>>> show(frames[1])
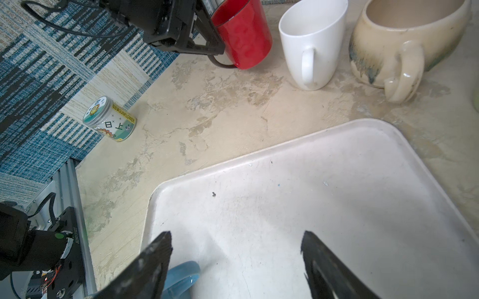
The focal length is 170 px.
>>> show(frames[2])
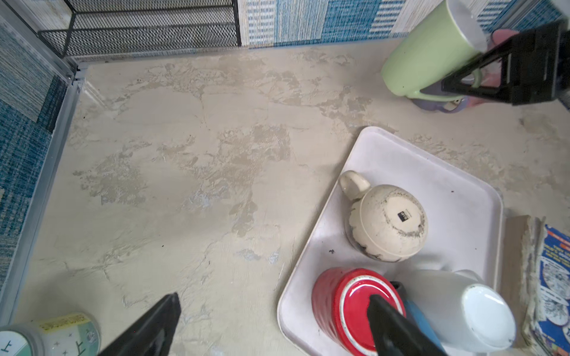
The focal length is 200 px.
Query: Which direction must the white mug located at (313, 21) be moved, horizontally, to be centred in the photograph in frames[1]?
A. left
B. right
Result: A.
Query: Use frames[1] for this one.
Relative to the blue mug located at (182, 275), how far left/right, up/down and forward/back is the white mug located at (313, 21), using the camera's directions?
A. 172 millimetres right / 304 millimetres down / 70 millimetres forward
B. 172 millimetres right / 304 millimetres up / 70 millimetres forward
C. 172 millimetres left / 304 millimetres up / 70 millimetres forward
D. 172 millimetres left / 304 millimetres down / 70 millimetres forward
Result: B.
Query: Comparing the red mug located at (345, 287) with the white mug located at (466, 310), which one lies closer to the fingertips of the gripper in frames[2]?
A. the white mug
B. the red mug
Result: B.
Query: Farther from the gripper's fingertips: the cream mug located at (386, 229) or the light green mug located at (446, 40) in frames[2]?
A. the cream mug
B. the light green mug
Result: B.
